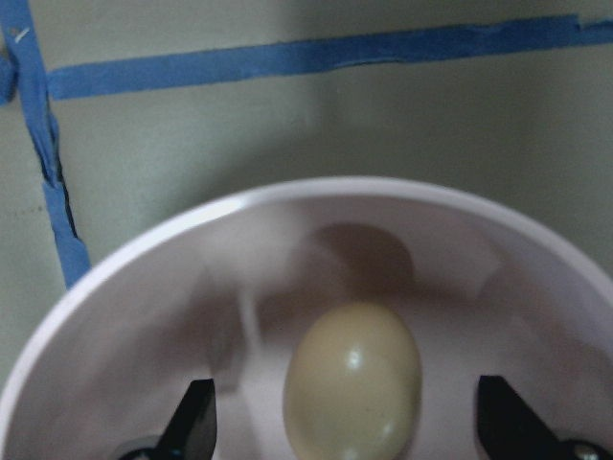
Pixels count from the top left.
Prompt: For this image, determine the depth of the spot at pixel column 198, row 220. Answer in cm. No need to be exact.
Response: 14 cm

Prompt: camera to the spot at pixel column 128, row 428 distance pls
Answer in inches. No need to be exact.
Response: 5 in

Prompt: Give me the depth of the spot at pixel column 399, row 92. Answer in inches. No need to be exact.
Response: 5 in

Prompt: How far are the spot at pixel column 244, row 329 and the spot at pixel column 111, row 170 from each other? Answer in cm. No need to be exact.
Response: 7 cm

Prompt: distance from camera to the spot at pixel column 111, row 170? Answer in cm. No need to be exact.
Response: 14 cm

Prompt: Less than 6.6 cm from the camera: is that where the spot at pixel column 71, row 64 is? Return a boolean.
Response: False

